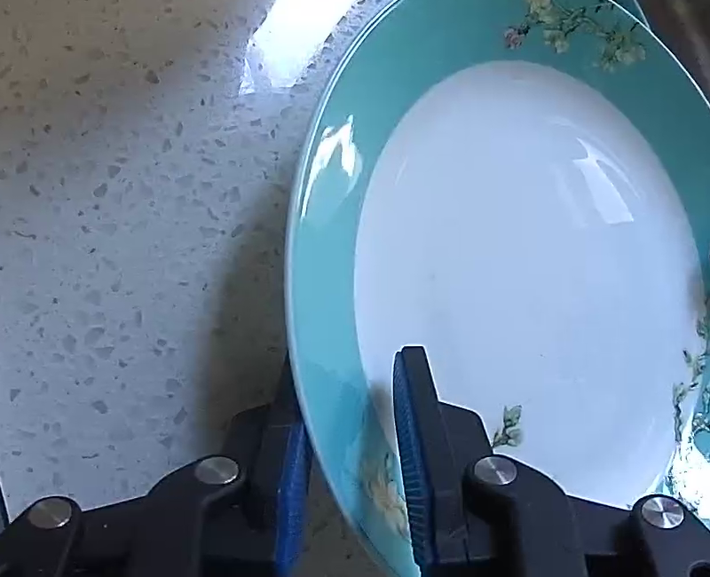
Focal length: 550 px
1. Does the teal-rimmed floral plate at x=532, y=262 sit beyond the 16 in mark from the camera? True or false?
false
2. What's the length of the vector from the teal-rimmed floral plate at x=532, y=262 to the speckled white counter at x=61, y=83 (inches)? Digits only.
5.9
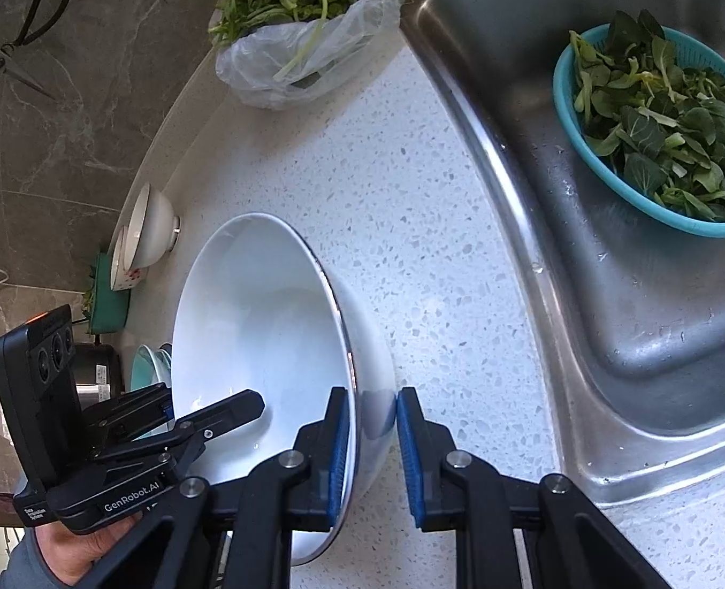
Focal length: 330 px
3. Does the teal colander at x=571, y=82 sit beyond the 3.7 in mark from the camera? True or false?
true
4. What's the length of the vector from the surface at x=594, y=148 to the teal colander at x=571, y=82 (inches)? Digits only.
3.1
